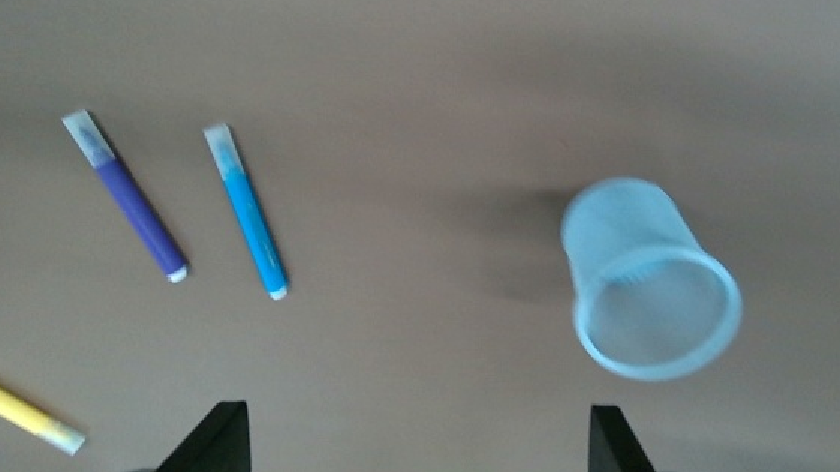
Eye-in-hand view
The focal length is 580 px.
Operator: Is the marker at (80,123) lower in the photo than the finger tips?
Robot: no
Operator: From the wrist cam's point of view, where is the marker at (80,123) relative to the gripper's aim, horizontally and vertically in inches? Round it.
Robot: 9 inches left / 4 inches up
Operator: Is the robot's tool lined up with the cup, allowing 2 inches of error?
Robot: no
